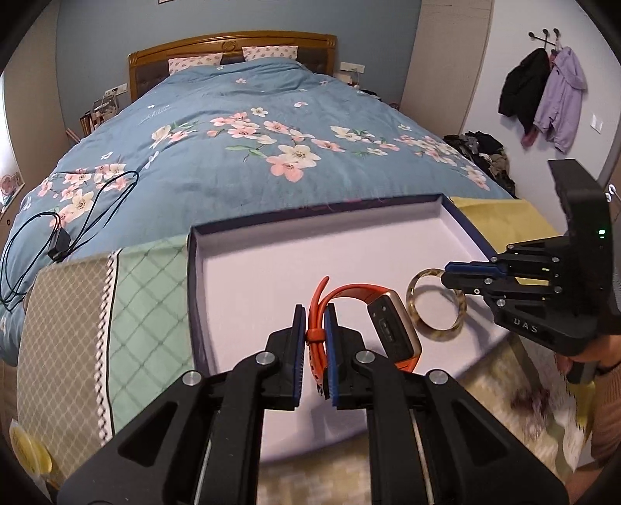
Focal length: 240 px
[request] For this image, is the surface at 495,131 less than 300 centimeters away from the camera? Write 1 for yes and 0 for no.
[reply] 1
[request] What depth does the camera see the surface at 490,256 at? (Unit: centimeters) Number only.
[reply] 22.1
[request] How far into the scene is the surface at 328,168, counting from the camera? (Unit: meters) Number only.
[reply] 0.471
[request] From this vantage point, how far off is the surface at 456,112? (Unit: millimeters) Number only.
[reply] 1517
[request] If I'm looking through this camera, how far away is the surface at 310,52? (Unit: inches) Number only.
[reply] 58.7
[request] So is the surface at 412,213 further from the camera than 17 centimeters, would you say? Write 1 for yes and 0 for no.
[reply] 1
